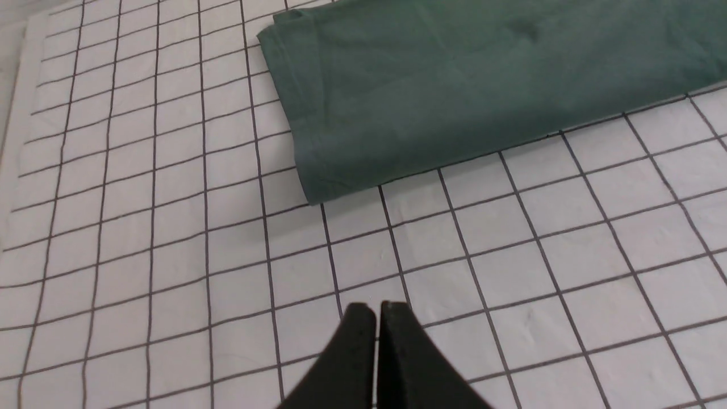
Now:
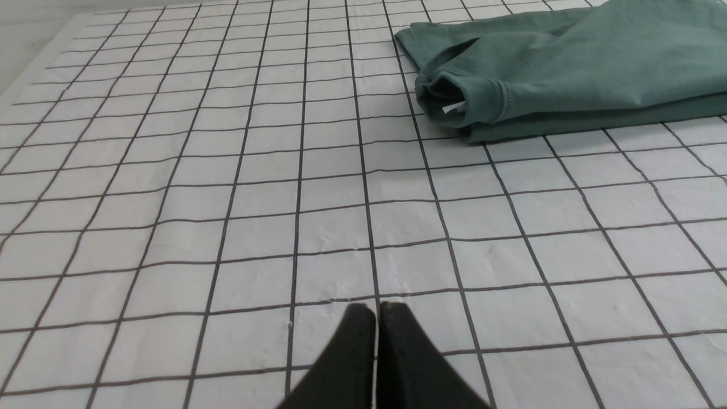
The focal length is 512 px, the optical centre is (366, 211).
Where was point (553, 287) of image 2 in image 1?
[591, 356]
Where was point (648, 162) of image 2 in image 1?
[679, 168]
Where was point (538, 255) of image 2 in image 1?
[574, 317]
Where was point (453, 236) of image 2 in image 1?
[490, 303]
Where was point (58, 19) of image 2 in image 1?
[14, 27]
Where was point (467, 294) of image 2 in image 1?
[513, 376]
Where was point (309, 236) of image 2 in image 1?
hidden
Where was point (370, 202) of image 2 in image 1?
[403, 267]
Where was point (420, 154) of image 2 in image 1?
[441, 190]
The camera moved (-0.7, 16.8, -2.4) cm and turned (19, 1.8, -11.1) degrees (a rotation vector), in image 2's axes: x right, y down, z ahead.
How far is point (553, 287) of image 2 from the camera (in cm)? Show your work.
Same point in image 1: (591, 356)
Lens distortion: small
Without the rotation = (591, 356) rotated by (-19, -1.8, 11.1) degrees = (556, 613)
Parallax in y = 613 - 287 = 326 px
Pixels from centre = 613 - 211 = 402 px
Depth = (focal length * move down - pixels from centre * move ahead) / parallax = (512 * 16.8 - 402 * (-2.4)) / 326 = (8601.6 - (-964.8)) / 326 = 9566.4 / 326 = 29.3 cm
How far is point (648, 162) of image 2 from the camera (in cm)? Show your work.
Same point in image 1: (679, 168)
Lens distortion: small
Without the rotation = (679, 168) rotated by (-19, -1.8, 11.1) degrees = (657, 401)
Parallax in y = 401 - 162 = 239 px
Pixels from centre = 401 - 211 = 190 px
Depth = (focal length * move down - pixels from centre * move ahead) / parallax = (512 * 16.8 - 190 * (-2.4)) / 239 = (8601.6 - (-456)) / 239 = 9057.6 / 239 = 37.9 cm
